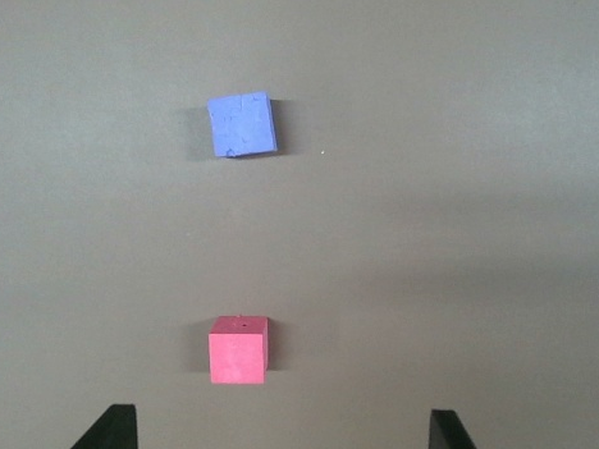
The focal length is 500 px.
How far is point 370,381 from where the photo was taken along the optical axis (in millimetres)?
606

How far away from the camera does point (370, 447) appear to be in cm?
61.8

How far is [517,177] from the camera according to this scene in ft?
1.873

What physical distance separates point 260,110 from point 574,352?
1.565 ft

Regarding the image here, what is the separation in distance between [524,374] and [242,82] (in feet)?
1.605

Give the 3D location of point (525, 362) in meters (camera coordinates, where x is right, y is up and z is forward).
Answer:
(0.281, -0.172, 0.599)

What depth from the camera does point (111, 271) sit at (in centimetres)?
59.5

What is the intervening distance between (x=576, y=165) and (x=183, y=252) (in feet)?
1.545

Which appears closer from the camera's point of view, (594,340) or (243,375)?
(243,375)

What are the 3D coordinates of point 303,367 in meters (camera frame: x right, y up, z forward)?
(0.005, -0.178, 0.606)

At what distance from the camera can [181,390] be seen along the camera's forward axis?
613 mm

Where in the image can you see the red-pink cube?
(237, 349)

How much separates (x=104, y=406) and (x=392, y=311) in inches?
14.93

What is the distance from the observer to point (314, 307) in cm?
59.6

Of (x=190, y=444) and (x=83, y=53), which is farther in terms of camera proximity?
(x=190, y=444)

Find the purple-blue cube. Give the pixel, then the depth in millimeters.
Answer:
(243, 126), 511 millimeters

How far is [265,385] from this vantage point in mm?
610

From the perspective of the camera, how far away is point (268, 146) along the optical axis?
512 mm
